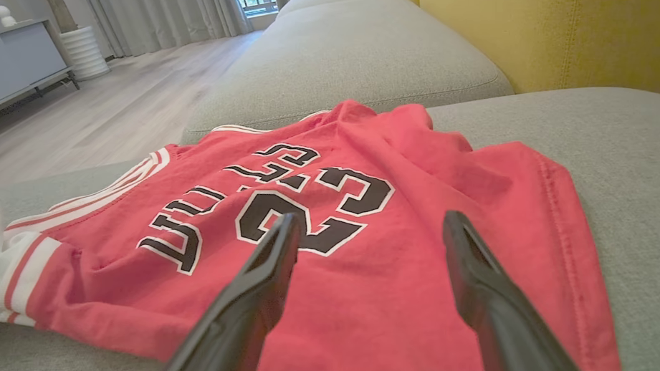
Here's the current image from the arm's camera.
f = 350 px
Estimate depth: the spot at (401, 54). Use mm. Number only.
628

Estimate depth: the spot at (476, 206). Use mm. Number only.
198

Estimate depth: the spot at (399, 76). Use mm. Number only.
560

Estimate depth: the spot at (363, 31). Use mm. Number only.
816

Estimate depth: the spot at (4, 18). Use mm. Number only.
2461

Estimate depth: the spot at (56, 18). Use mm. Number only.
2842

